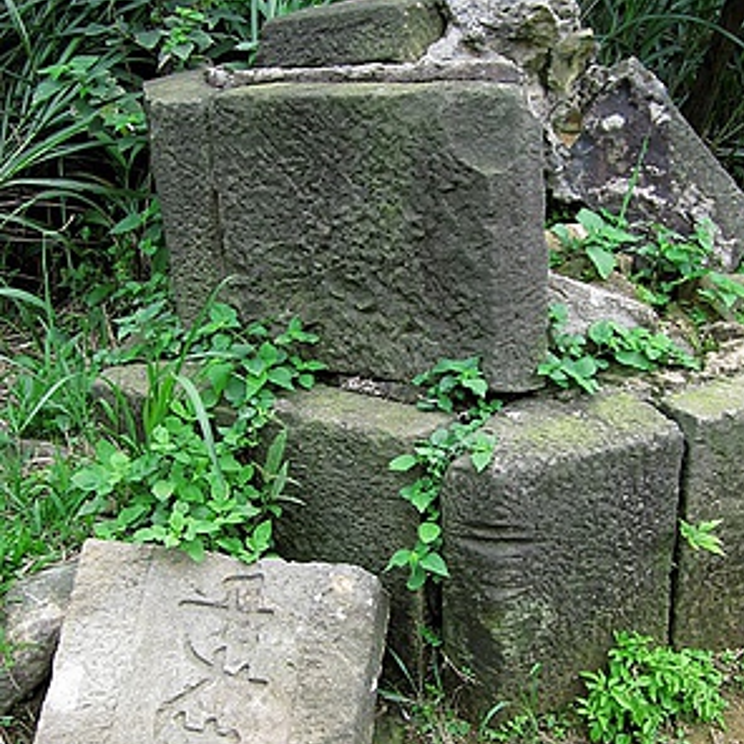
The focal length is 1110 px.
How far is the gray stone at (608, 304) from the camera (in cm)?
233.4
